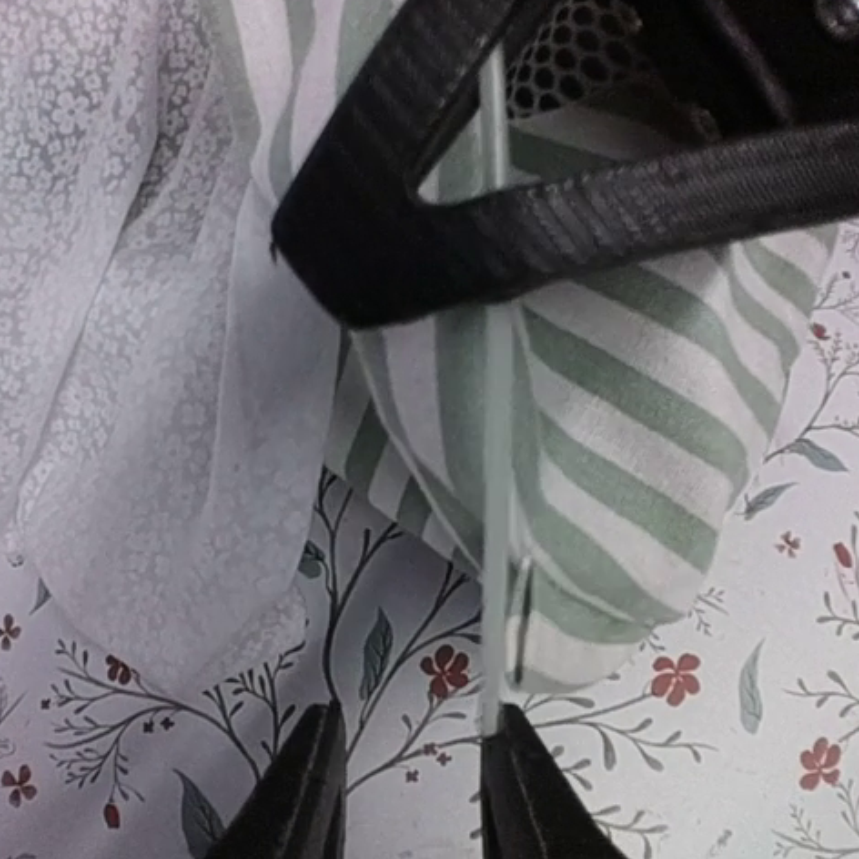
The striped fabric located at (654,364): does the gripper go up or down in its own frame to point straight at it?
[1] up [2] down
1
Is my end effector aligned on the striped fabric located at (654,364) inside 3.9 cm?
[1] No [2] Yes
1
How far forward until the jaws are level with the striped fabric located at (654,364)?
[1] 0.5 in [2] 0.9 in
1
